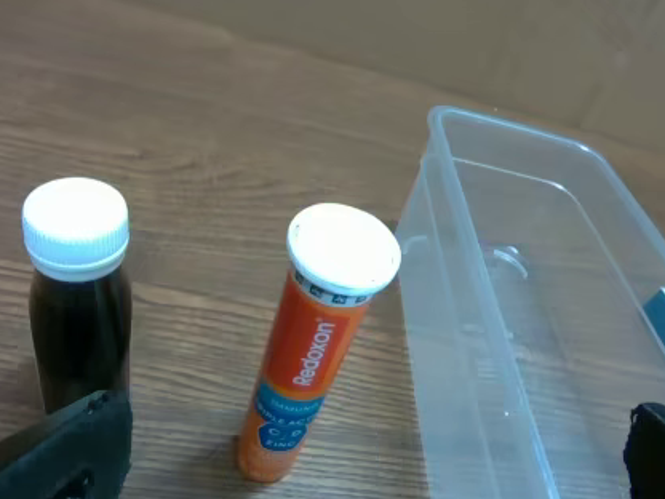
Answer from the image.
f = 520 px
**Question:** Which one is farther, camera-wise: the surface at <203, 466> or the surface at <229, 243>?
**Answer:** The surface at <229, 243>.

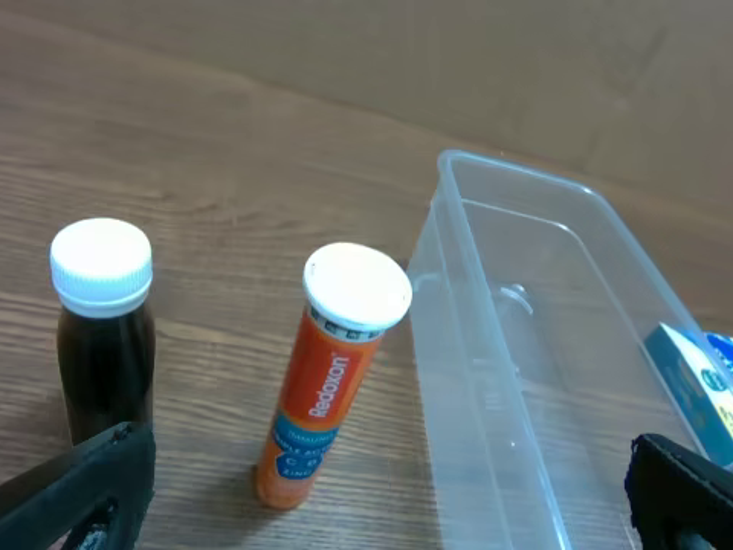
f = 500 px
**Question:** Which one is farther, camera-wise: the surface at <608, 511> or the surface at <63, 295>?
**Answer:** The surface at <608, 511>.

